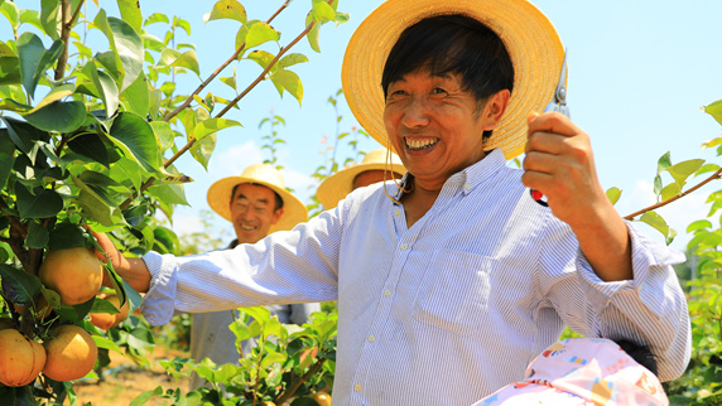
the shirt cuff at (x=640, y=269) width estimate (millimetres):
116
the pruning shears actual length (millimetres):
211
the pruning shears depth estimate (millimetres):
1131
